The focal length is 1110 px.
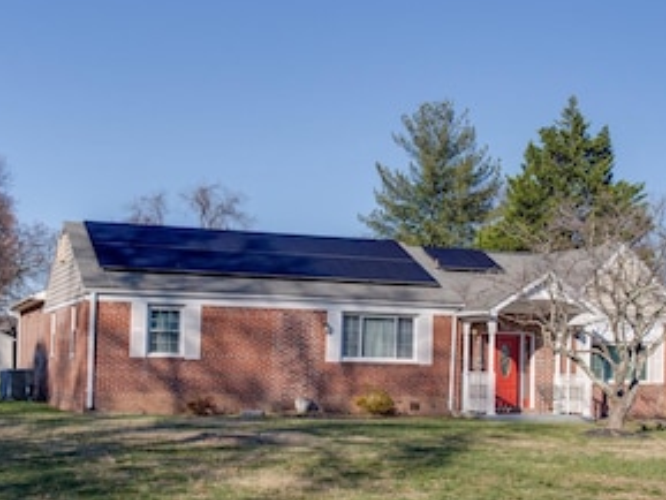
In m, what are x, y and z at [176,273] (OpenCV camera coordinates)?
(-3.51, 0.52, 24.73)

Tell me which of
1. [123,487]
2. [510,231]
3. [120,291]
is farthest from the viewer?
[510,231]

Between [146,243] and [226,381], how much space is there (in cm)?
430

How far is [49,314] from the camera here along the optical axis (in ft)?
95.6

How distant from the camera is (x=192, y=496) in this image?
10.8 m

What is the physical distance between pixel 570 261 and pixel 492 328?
2405 mm

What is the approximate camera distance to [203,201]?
69190 millimetres

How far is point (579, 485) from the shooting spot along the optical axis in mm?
12805

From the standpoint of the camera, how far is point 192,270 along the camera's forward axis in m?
24.9

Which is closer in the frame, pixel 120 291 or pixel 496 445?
pixel 496 445

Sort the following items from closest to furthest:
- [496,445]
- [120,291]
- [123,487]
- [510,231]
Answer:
[123,487], [496,445], [120,291], [510,231]

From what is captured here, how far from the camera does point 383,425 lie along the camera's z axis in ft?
71.2

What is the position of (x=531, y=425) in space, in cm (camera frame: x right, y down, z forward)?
(412, 364, 2321)

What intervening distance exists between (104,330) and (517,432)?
895cm

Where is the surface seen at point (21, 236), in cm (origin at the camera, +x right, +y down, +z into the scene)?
(-1599, -71, 5657)

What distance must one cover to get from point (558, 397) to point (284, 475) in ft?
52.8

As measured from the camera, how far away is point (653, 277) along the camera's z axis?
22.5 m

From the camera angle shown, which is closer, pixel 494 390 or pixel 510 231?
pixel 494 390

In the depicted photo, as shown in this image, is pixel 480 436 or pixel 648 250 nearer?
pixel 480 436

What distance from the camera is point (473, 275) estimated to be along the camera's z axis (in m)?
28.7

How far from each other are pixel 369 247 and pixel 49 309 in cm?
863

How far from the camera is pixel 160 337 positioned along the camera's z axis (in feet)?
79.4

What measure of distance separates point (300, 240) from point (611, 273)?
32.1ft
